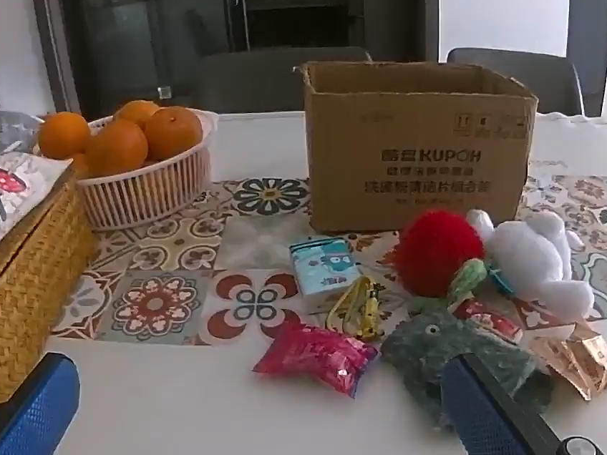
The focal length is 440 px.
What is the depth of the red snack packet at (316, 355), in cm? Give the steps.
Real size ~ 3.5 cm
Opposite edges: (311, 376), (323, 328)
Size in pixels = sqrt((323 - 311)**2 + (376 - 328)**2) = 49 px
Distance = focal length * real size / size in pixels = 440 * 3.5 / 49 = 31.4 cm
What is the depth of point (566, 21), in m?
1.31
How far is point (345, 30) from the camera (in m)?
1.70
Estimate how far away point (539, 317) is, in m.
0.33
